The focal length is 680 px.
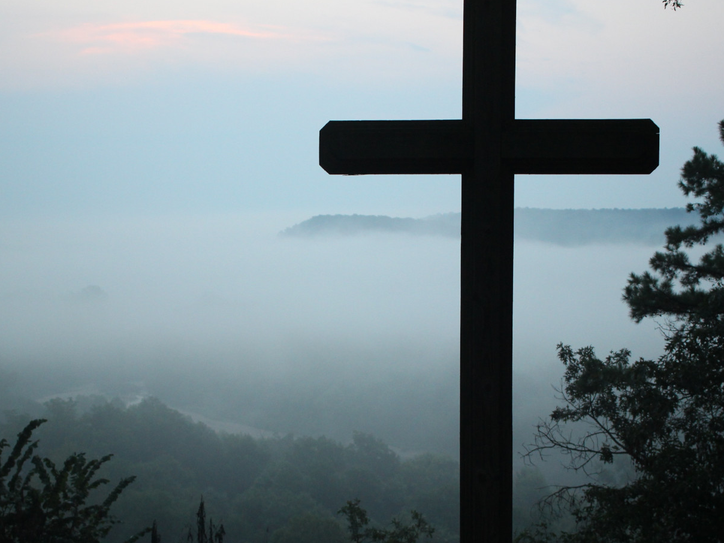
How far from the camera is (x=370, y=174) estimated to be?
2.31 m

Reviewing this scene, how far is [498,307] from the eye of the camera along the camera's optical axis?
2036 millimetres

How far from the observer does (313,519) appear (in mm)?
35181

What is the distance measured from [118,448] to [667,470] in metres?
53.3

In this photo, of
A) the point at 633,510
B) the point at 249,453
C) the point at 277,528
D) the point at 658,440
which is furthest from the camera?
the point at 249,453

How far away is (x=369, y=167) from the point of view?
2261 mm

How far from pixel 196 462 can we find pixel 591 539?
53651mm

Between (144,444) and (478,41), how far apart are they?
6077 cm

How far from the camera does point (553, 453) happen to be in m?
10.6

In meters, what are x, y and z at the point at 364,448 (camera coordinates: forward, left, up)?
(54.48, -0.19, -14.04)

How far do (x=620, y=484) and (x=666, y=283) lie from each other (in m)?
14.3

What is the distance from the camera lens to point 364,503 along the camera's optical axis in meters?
47.6

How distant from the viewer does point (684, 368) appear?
30.6 ft

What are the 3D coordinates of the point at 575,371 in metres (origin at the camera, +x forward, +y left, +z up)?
(10.85, -3.35, -1.57)

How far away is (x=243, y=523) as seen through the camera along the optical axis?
4294cm

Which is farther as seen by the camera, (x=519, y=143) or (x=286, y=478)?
(x=286, y=478)

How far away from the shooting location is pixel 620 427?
9705mm

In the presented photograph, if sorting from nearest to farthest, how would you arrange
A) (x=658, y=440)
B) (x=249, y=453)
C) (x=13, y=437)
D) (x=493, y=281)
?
(x=493, y=281) → (x=658, y=440) → (x=13, y=437) → (x=249, y=453)

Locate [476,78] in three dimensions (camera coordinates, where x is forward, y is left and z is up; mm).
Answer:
(2115, -351, 592)

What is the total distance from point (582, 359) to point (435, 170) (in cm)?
940

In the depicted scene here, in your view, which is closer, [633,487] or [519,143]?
[519,143]

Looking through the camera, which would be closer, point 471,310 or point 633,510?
point 471,310

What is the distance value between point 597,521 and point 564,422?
2.61 metres
